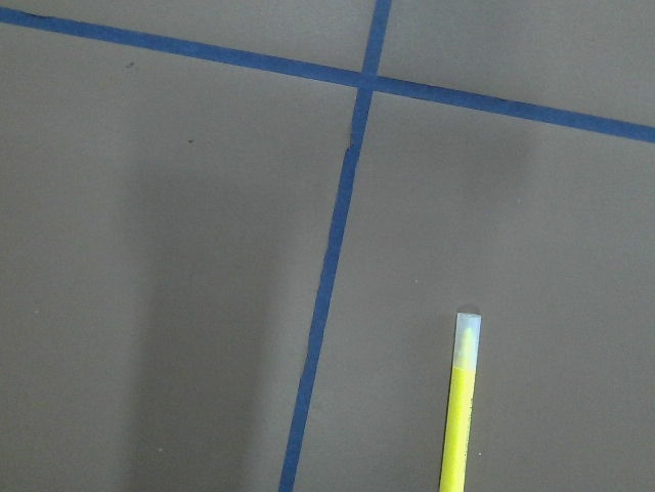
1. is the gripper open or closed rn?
Can't tell, no gripper in view.
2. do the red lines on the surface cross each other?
They cross, but they're blue, not red.
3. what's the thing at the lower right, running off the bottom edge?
It's a thin, bright yellow pen-like stick with a pale, see-through-looking end.
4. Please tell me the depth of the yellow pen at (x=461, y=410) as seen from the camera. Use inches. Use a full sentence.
The camera sees the yellow pen at (x=461, y=410) at a depth of 13 inches.
